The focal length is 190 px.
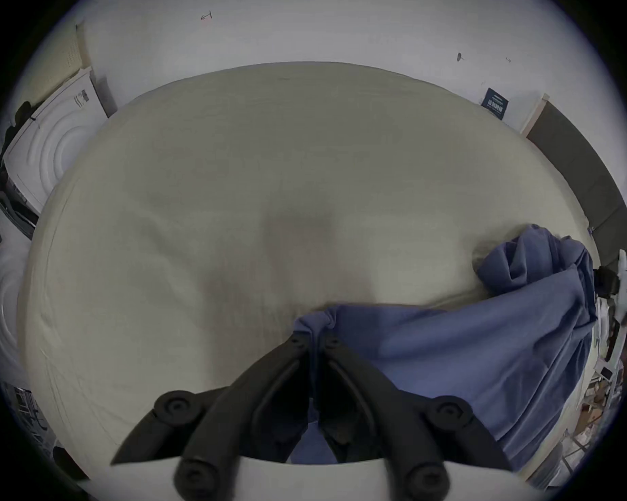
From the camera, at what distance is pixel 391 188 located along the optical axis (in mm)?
150

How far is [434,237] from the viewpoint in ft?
0.450

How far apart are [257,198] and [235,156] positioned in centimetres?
6.4

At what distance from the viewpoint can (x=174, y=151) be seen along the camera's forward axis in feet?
0.572

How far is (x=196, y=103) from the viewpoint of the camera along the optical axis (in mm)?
253

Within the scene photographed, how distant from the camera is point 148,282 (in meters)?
0.129

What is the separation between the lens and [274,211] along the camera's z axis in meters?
0.136

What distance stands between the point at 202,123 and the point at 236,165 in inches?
5.64

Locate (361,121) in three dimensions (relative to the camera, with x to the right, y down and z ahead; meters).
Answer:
(0.061, -0.164, 0.205)

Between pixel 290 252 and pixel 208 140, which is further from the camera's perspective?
pixel 208 140

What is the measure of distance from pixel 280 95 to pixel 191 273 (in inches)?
11.68

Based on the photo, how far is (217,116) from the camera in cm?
21.1

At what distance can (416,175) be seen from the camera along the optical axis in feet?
0.529

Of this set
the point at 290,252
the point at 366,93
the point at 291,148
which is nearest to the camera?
the point at 290,252

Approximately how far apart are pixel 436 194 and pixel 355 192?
0.271 feet

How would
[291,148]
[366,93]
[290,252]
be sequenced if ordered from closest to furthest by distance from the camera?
[290,252] → [291,148] → [366,93]

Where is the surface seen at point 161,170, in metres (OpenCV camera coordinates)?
(-0.168, -0.088, 0.158)

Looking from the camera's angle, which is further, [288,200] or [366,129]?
[366,129]

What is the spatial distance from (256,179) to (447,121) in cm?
37.1

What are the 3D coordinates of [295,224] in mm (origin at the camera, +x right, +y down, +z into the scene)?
(-13, -18, 134)

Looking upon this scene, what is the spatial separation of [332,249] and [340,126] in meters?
0.159

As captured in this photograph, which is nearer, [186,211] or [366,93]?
[186,211]

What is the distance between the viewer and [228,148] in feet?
0.556
